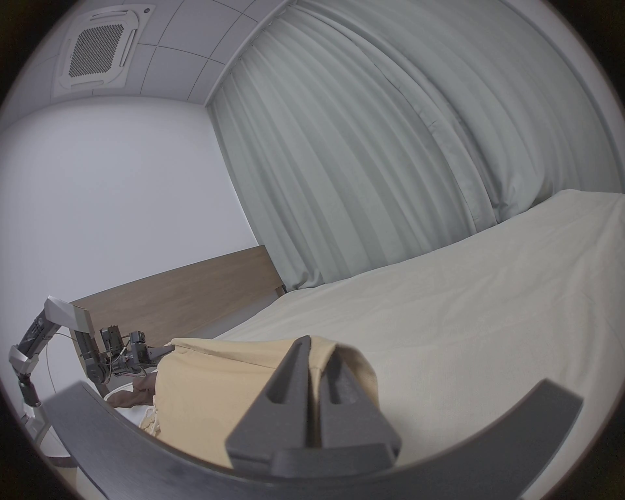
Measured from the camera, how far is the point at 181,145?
119.1cm

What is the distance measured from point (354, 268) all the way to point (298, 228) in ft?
1.622

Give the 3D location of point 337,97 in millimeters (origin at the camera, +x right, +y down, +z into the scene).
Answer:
(152, -933, 807)

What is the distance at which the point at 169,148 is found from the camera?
1.094m

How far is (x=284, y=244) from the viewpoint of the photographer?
1319 millimetres

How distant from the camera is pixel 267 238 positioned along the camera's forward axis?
4.507ft

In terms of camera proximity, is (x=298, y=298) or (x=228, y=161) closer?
(x=298, y=298)

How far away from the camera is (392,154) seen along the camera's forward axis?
0.765 m

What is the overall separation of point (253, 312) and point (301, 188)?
38.01 inches

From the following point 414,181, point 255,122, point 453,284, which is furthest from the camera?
point 255,122

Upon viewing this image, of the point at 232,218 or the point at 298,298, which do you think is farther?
the point at 232,218

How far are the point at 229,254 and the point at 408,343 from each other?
4.063 feet

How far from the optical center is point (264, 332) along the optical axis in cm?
66.7

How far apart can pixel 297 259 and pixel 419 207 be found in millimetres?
892

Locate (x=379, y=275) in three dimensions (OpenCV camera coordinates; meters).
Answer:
(0.335, 0.126, 0.803)

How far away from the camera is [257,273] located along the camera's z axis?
1.301 meters

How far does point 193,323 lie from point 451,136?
1670 millimetres

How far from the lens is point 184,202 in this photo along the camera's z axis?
1115 mm

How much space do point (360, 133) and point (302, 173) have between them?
45.2 centimetres

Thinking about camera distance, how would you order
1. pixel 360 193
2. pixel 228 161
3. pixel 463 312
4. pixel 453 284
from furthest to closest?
pixel 228 161
pixel 360 193
pixel 453 284
pixel 463 312

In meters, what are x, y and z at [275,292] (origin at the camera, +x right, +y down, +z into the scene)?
(-0.308, 0.355, 1.394)

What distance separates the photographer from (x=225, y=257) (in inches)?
45.77

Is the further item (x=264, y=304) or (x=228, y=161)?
(x=228, y=161)
